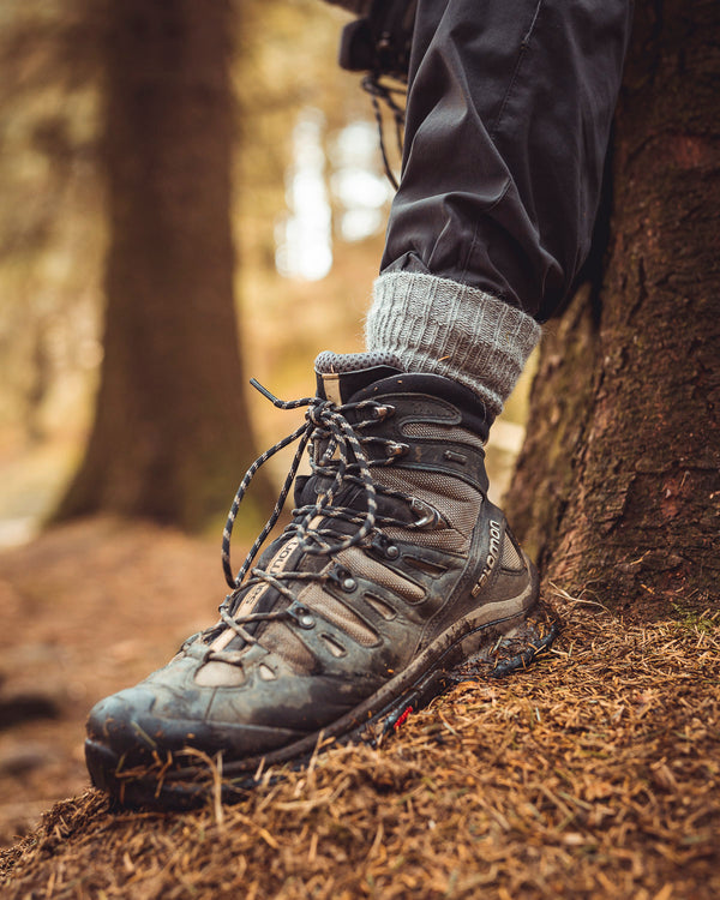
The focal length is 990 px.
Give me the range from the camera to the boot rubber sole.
about 0.545 metres

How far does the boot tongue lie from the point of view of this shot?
about 0.608 metres

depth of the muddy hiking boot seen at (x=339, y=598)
about 0.568 metres

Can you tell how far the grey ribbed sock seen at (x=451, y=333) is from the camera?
about 0.609 metres

